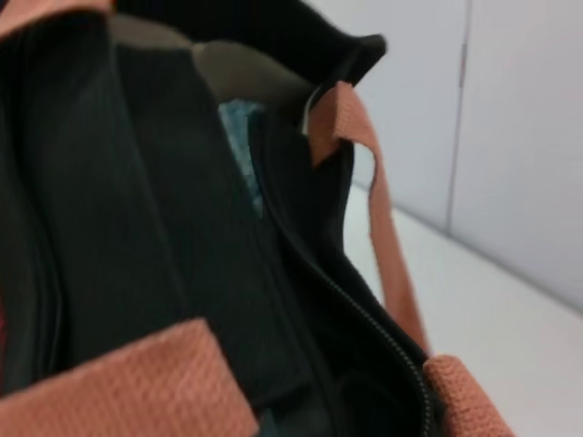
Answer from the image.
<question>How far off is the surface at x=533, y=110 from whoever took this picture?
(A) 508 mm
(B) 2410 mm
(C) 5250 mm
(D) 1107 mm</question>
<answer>(A) 508 mm</answer>
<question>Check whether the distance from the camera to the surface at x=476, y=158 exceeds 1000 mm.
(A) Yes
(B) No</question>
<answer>(B) No</answer>
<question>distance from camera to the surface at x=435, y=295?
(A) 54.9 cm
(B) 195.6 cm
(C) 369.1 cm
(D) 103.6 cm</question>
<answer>(A) 54.9 cm</answer>
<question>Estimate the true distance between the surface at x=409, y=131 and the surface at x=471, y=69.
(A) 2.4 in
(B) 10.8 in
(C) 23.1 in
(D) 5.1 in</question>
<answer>(D) 5.1 in</answer>
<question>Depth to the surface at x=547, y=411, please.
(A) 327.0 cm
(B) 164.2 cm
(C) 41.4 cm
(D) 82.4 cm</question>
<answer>(C) 41.4 cm</answer>
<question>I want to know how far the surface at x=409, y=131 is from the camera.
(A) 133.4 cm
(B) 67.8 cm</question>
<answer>(B) 67.8 cm</answer>
